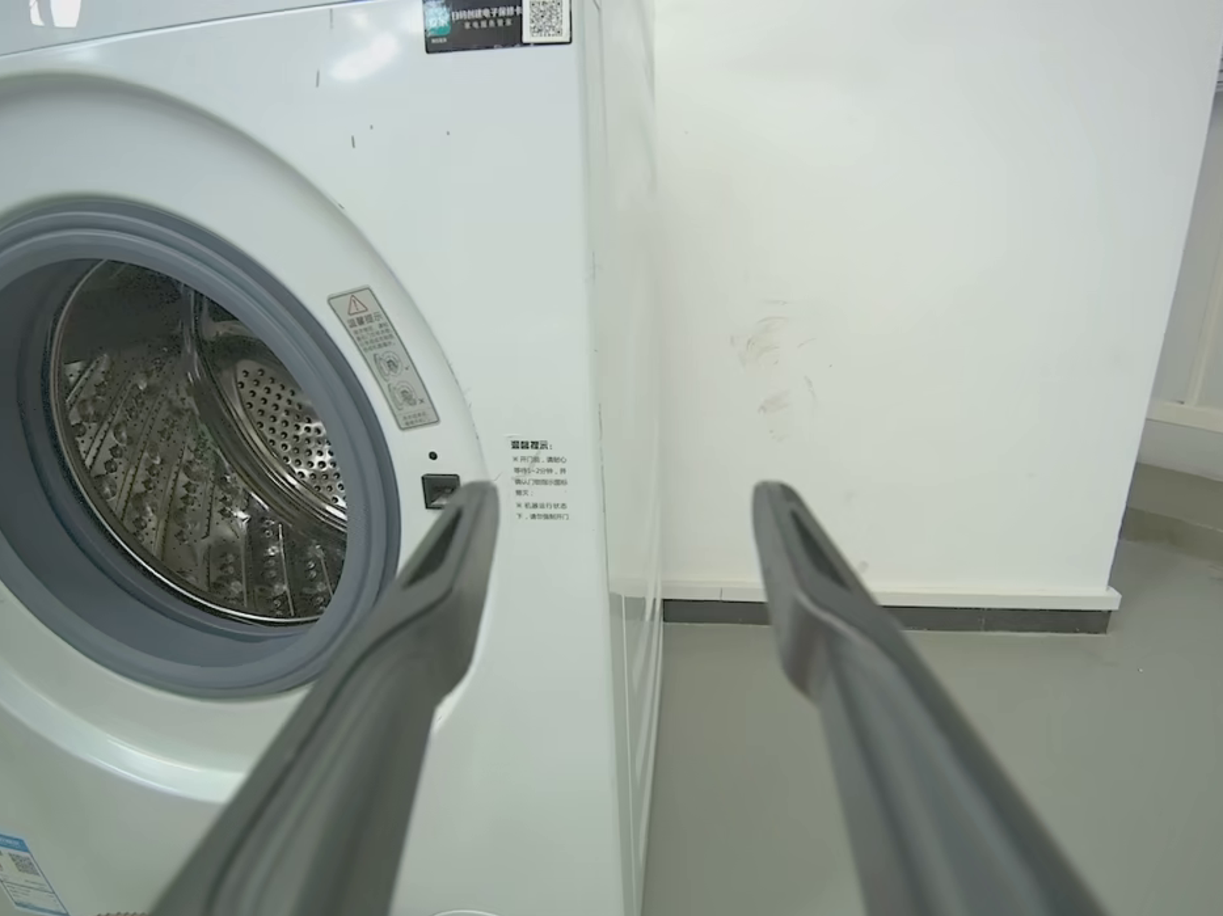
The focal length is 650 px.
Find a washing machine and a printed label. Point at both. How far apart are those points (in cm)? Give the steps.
Washing machine: at (215, 244), depth ≈ 34.9 cm
Printed label: at (354, 305), depth ≈ 35.3 cm
Difference across the image ≈ 8.4 cm
Depth difference = 35.3 - 34.9 = 0.4 cm
Distance = √(difference across the image² + depth difference²) = √(8.4² + 0.4²) = 8.4 cm
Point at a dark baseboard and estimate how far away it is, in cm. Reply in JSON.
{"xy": [687, 611], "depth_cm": 108.6}
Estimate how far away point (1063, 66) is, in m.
0.760
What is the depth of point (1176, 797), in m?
0.698
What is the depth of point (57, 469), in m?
0.510
